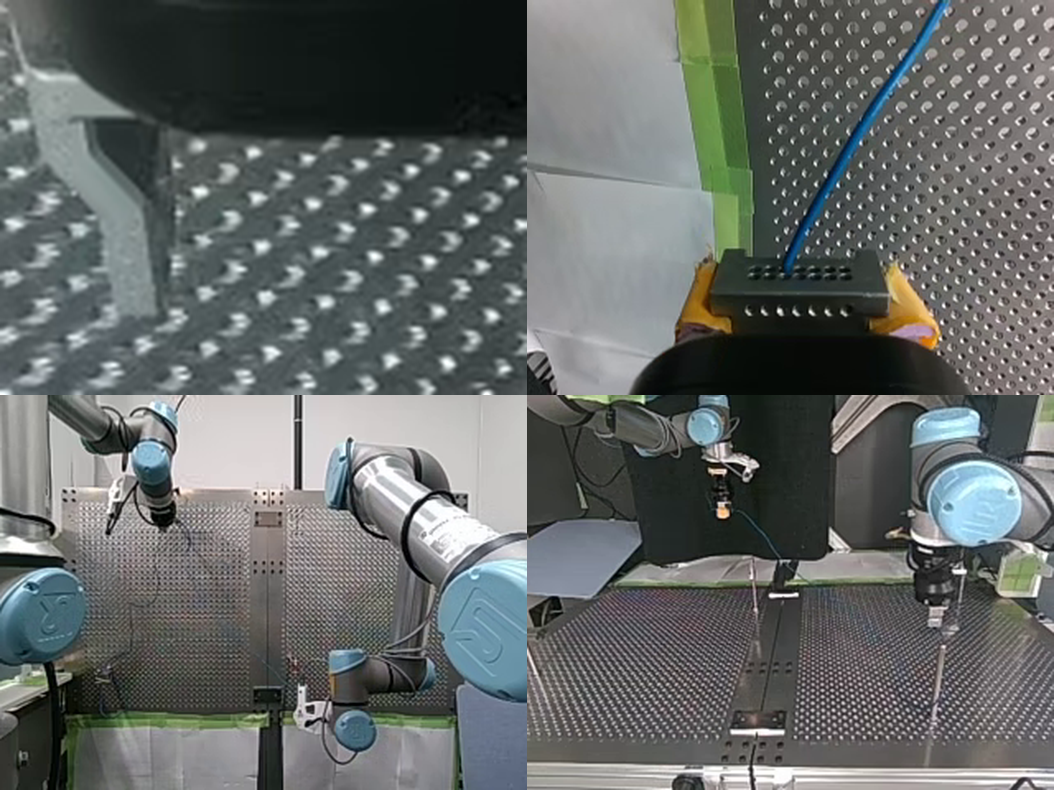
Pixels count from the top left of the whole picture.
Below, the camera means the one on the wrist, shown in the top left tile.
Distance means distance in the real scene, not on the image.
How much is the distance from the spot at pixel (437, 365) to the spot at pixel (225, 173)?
Approximately 3.8 inches.
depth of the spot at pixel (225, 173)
Approximately 16.3 inches.
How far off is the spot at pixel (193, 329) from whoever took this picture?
Approximately 14.6 inches.
